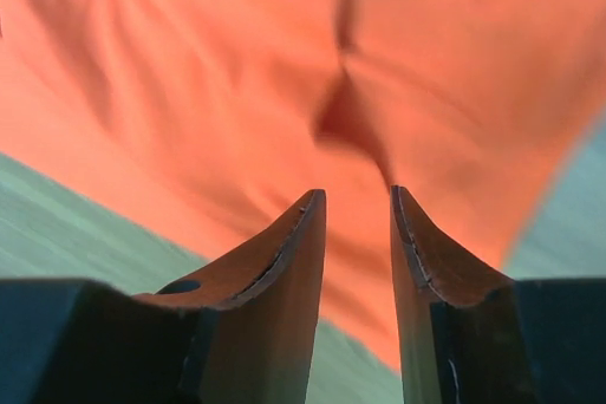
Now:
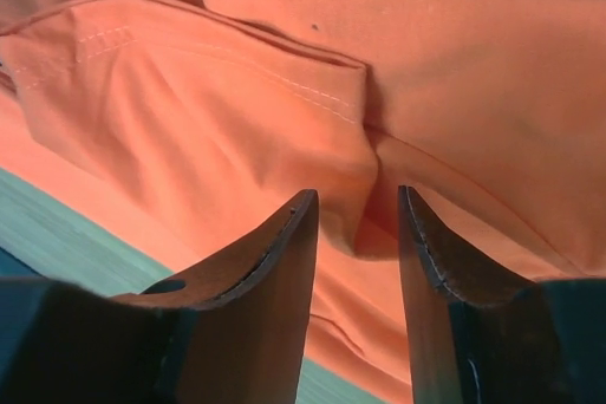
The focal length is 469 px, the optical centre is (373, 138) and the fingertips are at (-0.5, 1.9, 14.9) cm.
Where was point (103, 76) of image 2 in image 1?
out of view
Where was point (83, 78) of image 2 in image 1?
out of view
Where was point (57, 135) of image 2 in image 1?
[36, 47]
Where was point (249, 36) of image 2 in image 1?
out of view
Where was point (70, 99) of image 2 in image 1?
[53, 12]
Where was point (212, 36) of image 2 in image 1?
out of view
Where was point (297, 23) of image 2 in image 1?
out of view
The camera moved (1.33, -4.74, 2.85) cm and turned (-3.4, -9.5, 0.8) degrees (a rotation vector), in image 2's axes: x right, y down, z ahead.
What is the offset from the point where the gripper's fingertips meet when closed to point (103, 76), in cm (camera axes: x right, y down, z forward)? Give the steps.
In image 1: out of view, so can't triangulate
Depth ~ 19.2 cm
Right of the camera ~ -11.2 cm
Down from the camera ~ -2.6 cm
From the fingertips = (right, down, depth) - fingertips = (-11.2, -2.6, 19.2) - (-0.5, 1.9, 14.9) = (-10.7, -4.5, 4.3) cm
Between the fingers? no
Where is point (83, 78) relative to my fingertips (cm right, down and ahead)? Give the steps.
In image 1: out of view, so can't triangulate
Depth ~ 19.4 cm
Right of the camera ~ -12.2 cm
Down from the camera ~ -2.5 cm
From the fingertips = (right, down, depth) - fingertips = (-12.2, -2.5, 19.4) - (-0.5, 1.9, 14.9) = (-11.7, -4.4, 4.5) cm
Between the fingers? no
